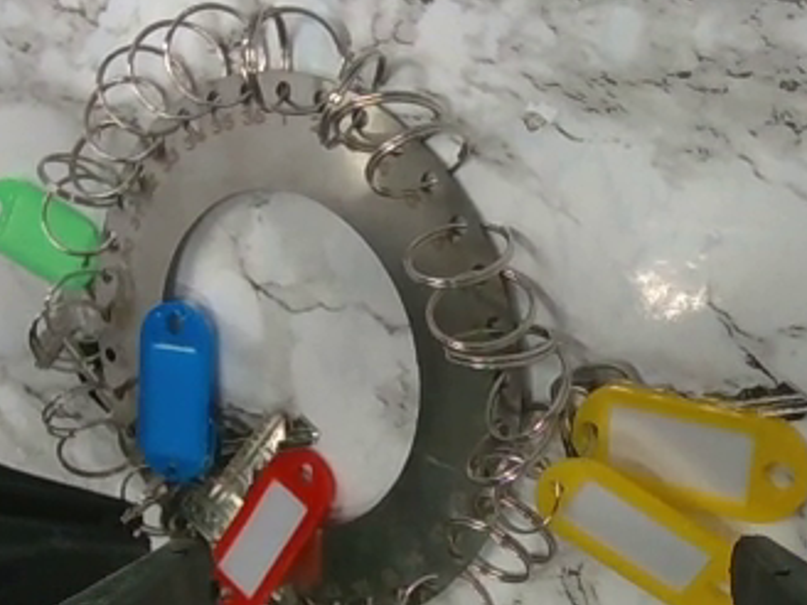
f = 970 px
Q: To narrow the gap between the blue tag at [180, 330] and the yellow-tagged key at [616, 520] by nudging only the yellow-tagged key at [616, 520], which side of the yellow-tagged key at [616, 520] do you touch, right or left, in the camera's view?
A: Right
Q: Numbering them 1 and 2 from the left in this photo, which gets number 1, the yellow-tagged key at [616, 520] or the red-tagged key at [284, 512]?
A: The red-tagged key
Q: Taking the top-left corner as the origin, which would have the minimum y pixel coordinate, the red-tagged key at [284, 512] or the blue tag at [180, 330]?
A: The blue tag
